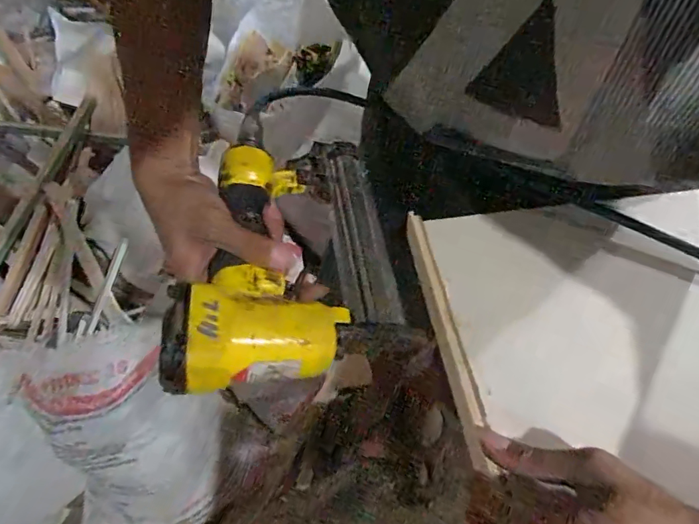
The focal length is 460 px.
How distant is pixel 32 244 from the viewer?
0.723 meters

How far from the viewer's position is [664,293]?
36.7 cm

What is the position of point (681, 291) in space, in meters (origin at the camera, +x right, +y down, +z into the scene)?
(0.250, 0.021, 0.366)

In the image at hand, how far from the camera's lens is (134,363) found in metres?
0.743

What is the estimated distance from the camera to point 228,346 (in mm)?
264

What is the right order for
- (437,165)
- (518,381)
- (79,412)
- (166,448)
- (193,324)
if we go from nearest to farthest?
(193,324), (518,381), (437,165), (79,412), (166,448)

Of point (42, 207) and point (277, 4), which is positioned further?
point (277, 4)

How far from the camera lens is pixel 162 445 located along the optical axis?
2.717ft

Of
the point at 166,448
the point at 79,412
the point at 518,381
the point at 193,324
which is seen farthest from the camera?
the point at 166,448

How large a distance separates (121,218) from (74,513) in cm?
70.1

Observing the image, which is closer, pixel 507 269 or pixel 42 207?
pixel 507 269

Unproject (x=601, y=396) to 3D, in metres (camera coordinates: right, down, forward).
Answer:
(0.169, 0.090, 0.324)

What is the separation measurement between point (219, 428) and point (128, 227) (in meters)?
0.461

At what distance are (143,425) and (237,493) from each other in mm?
339

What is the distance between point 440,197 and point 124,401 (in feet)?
2.111

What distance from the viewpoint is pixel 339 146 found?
42.6 cm

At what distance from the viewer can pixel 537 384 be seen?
0.340 metres

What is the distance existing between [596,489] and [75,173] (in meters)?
0.806

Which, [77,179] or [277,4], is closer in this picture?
[77,179]

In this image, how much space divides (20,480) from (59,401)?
0.297 metres

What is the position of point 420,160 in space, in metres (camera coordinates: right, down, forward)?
(0.061, -0.090, 0.405)

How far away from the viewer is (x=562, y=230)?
0.401 metres

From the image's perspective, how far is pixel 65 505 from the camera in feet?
3.157
